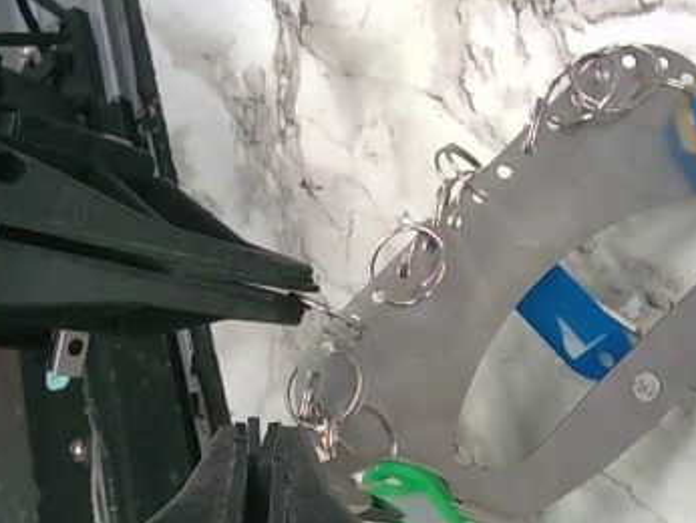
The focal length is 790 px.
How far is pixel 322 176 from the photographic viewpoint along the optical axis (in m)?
0.346

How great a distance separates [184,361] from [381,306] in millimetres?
194

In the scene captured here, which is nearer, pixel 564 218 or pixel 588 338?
pixel 564 218

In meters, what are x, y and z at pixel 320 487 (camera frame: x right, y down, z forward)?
(-0.004, 0.031, 0.104)

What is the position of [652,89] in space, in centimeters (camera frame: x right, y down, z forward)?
(8.3, -4.6, 22.4)

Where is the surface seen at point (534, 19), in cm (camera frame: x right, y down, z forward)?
(6.7, -8.7, 29.9)

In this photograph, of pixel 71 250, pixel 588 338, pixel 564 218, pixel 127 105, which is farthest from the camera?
pixel 127 105

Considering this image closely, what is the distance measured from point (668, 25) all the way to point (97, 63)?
1.139ft

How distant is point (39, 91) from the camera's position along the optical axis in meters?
0.451

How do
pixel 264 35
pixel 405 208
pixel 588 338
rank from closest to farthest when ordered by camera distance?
pixel 588 338
pixel 405 208
pixel 264 35

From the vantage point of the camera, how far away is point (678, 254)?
0.799 ft

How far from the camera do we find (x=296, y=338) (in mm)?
332

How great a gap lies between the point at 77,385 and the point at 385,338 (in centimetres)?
26.8

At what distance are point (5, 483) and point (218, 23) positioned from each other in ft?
0.950

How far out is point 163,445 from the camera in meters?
0.370

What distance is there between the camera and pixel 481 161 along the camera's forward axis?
0.297m

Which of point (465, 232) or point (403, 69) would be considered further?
point (403, 69)

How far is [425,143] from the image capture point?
31.6 centimetres

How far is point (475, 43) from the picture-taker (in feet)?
1.026

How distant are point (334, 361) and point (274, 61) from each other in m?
0.220

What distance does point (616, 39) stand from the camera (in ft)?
0.906

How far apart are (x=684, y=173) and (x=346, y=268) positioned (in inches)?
5.40

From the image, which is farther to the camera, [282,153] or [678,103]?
[282,153]
